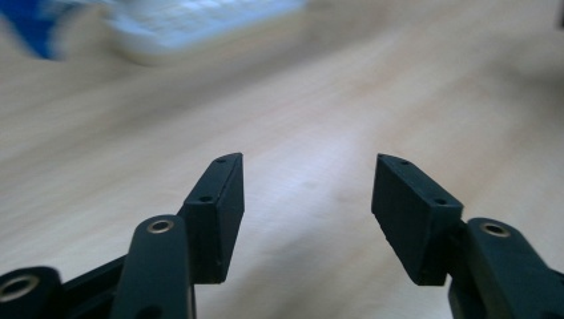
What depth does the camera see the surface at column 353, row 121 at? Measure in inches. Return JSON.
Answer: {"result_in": 7.4}
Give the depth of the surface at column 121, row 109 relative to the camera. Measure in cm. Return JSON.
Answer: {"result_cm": 18.0}
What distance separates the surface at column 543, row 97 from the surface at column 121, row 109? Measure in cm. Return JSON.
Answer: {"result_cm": 30.2}
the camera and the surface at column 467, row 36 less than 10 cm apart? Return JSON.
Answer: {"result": false}
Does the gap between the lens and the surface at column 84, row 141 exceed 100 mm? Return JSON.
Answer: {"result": true}
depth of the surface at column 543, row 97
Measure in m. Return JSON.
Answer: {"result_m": 0.218}
